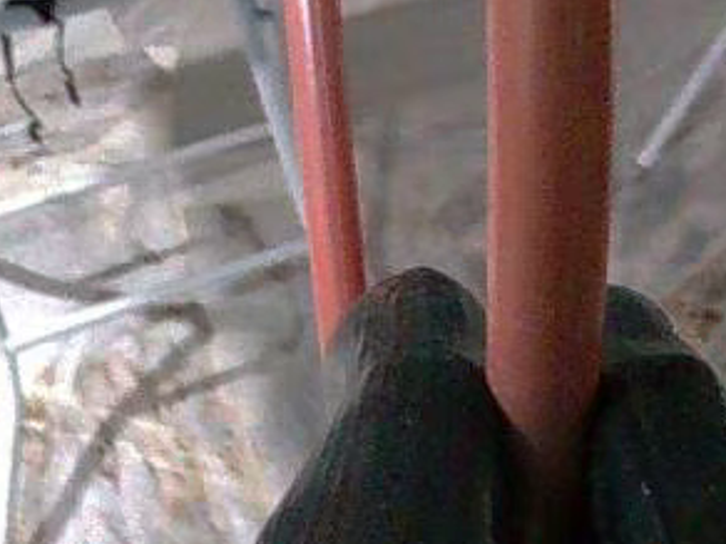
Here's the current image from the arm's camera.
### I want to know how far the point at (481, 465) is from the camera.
6.4 cm

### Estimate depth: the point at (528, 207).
6.4 cm

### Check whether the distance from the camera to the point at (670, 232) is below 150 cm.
Yes

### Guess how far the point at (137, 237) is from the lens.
126.0 cm

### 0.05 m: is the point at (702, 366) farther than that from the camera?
Yes

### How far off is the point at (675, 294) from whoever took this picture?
111.8 cm

